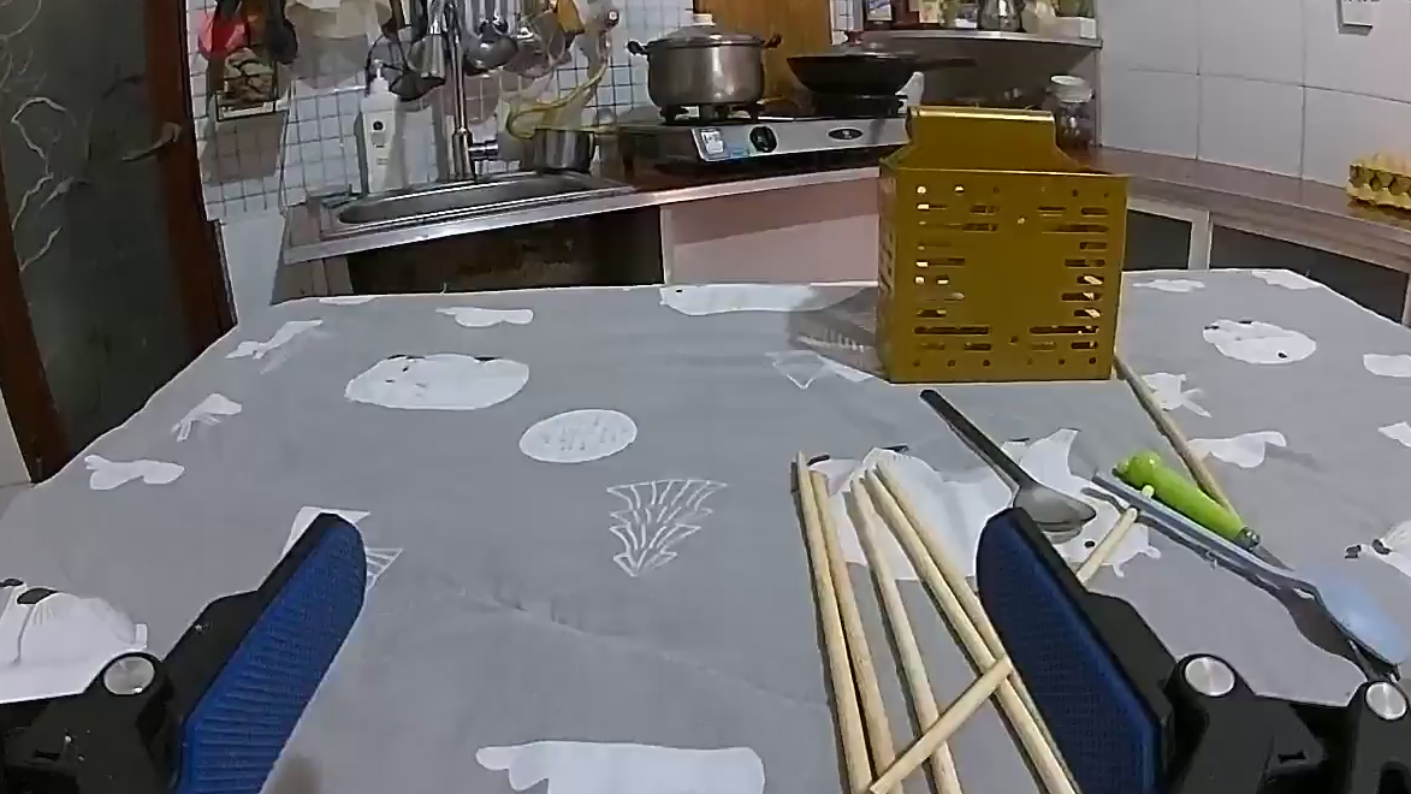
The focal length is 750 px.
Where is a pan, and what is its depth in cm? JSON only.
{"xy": [854, 71], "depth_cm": 158.5}
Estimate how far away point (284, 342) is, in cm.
52.7
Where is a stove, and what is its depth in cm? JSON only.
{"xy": [776, 137], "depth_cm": 138.6}
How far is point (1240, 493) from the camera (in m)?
0.270
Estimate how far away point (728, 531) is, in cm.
29.8
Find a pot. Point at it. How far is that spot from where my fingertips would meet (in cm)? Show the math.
Where the fingertips would meet: pixel (664, 506), depth ≈ 13.1 cm
Pot: pixel (706, 67), depth ≈ 142.8 cm
Forward = object depth - fingertip depth = 142.8 - 13.1 = 129.7 cm
Right of the fingertips ≈ 8.1 cm
Down from the fingertips ≈ -52.2 cm
Straight-line distance = √(forward² + right² + down²) = √(129.7² + 8.1² + (-52.2)²) = 140.0 cm
